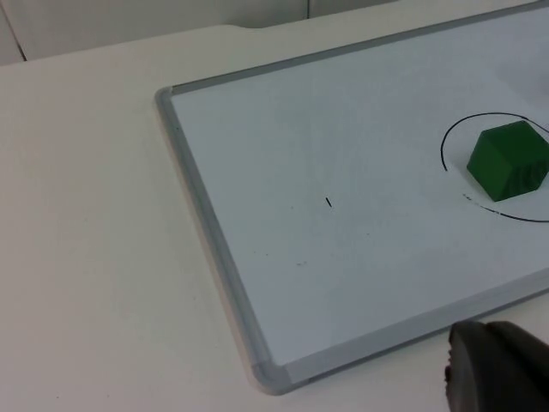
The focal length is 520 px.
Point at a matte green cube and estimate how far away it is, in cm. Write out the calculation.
Location: (509, 158)
Edge pixels: (499, 127), (519, 194)
Span in the image = sqrt((519 - 499)^2 + (194 - 127)^2) = 70 px
Physical span: about 6.6 cm
Depth = focal length * physical span / span in the image = 520 * 6.6 / 70 = 49.0 cm
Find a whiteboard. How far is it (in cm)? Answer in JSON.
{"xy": [353, 248], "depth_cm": 47.1}
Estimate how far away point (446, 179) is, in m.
0.524
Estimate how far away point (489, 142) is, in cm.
48.7
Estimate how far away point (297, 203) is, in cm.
50.6
